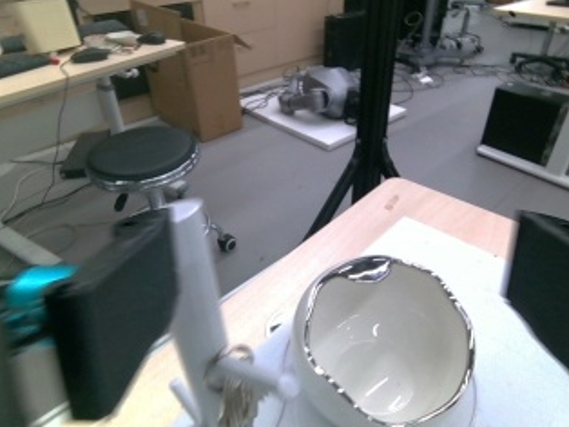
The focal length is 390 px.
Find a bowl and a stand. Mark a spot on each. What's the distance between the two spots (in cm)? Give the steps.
Bowl: pixel (381, 322), depth ≈ 34.1 cm
Stand: pixel (370, 165), depth ≈ 142.5 cm
Gap across the image ≈ 31.3 cm
Depth gap = 142.5 - 34.1 = 108.4 cm
Distance = √(gap across the image² + depth gap²) = √(31.3² + 108.4²) = 112.8 cm
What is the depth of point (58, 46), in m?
1.276
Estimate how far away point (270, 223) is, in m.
1.594
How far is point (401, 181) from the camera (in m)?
0.660
